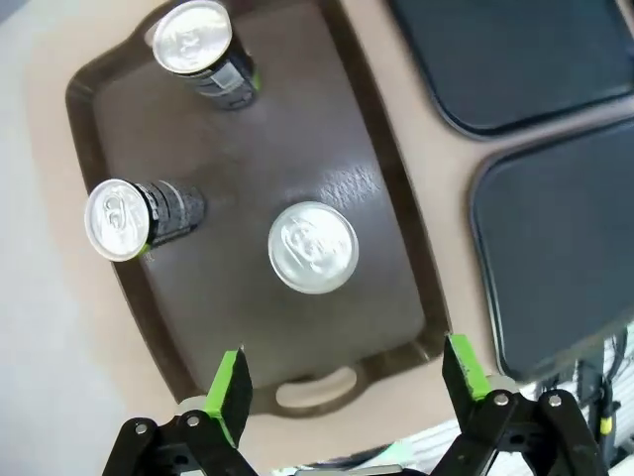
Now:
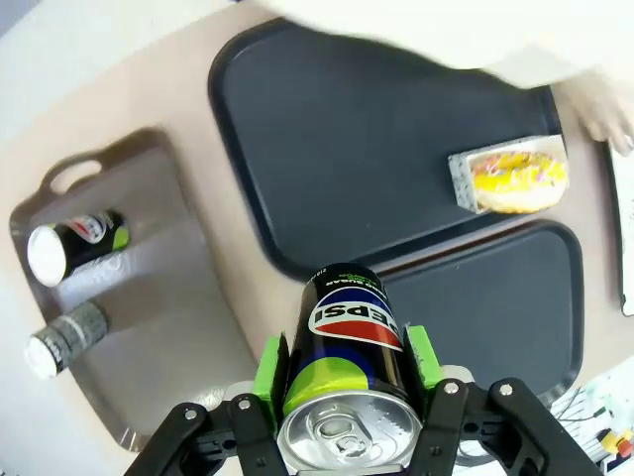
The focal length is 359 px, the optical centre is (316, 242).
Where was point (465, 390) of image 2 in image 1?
on the gripper
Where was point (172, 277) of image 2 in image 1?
[315, 135]
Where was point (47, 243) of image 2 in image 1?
[202, 16]
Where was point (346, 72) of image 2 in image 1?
out of view
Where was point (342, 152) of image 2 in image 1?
[494, 23]
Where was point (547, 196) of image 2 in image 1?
out of view
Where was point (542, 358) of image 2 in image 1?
out of view
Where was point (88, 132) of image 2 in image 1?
out of view
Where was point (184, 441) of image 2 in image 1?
on the gripper
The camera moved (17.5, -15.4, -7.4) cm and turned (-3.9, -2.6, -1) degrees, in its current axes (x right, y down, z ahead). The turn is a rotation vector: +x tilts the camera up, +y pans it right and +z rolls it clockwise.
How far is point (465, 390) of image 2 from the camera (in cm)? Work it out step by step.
In image 1: it moves with the camera, so can't triangulate
Estimated depth ≈ 9.8 cm
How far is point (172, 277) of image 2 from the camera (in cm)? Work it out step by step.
In image 1: (315, 135)
Lens distortion: too large to triangulate
Estimated depth ≈ 37.7 cm
